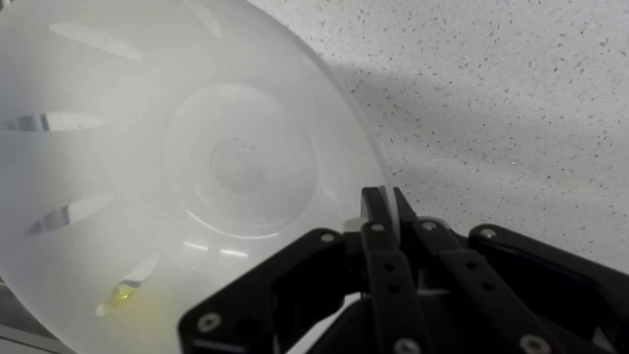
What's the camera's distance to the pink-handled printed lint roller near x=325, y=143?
I don't see the pink-handled printed lint roller anywhere in the frame.
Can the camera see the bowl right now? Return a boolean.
true
